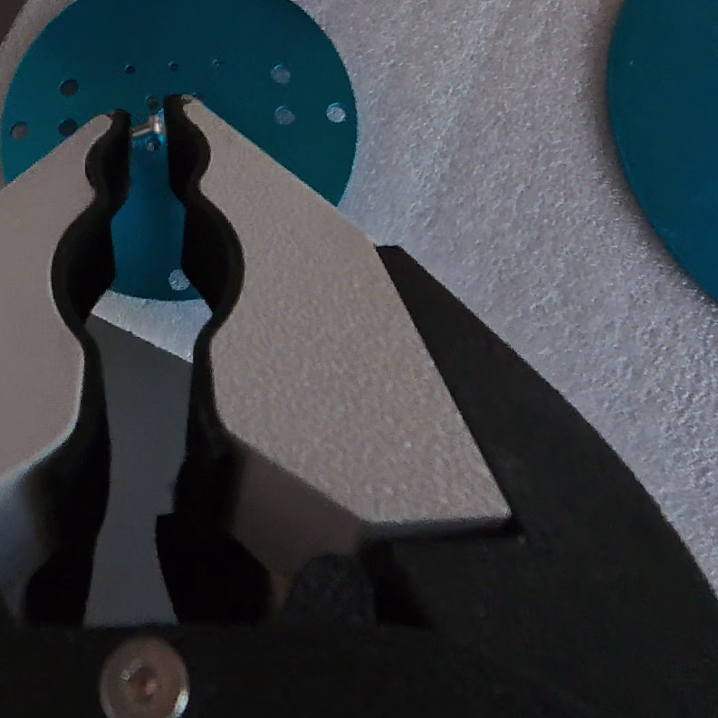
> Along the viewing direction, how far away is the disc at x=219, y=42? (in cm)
In this image, the depth of the disc at x=219, y=42 is roughly 15.4 centimeters.
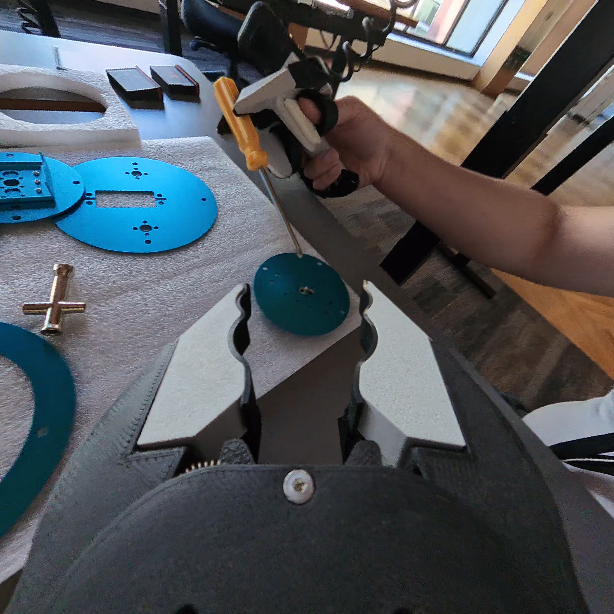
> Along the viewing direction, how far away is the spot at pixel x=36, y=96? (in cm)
In this image, the depth of the spot at pixel x=36, y=96 is roughly 25.5 centimeters.
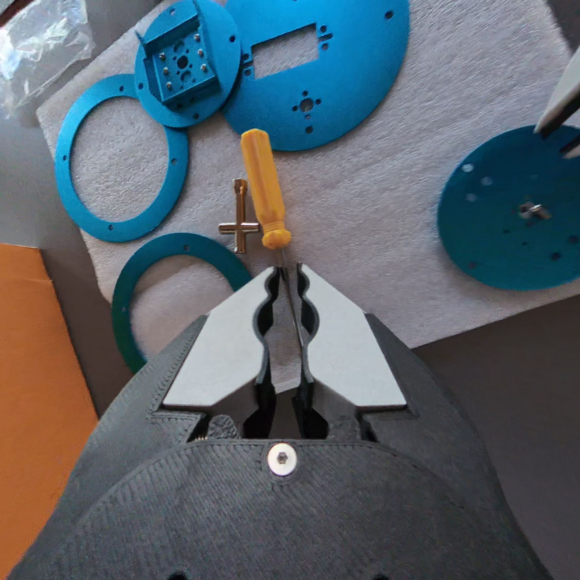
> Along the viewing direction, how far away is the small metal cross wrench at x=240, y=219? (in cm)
In this image, the depth of the small metal cross wrench at x=240, y=219 is roughly 15.5 centimeters.
